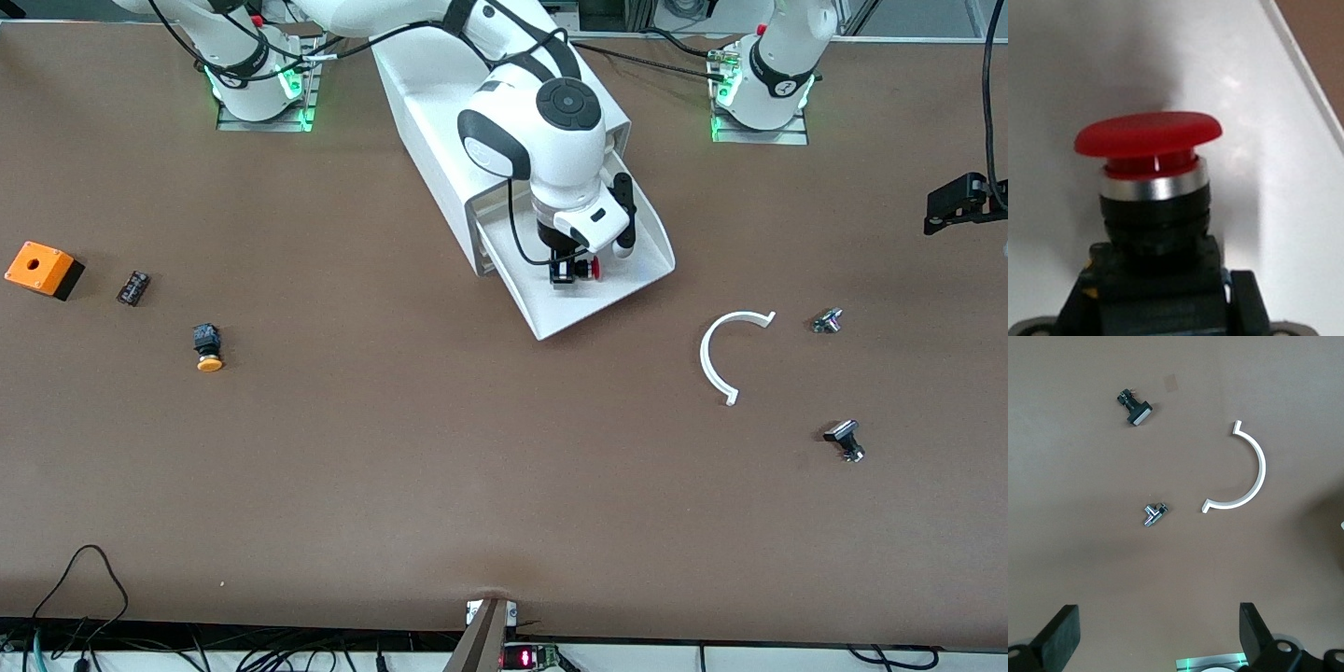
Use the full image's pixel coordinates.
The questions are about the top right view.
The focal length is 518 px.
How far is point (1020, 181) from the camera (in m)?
0.17
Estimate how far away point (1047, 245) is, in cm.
17.0
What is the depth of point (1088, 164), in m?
0.17
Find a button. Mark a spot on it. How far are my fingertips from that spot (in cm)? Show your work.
Where the fingertips would meet: at (1173, 299), depth ≈ 16.4 cm
Button: at (1147, 136), depth ≈ 12.6 cm
Ahead = object depth - fingertip depth = 12.6 - 16.4 = -3.8 cm
Right of the fingertips ≈ -0.4 cm
Down from the fingertips ≈ -5.4 cm
Straight-line distance = √(ahead² + right² + down²) = √((-3.8)² + (-0.4)² + (-5.4)²) = 6.6 cm
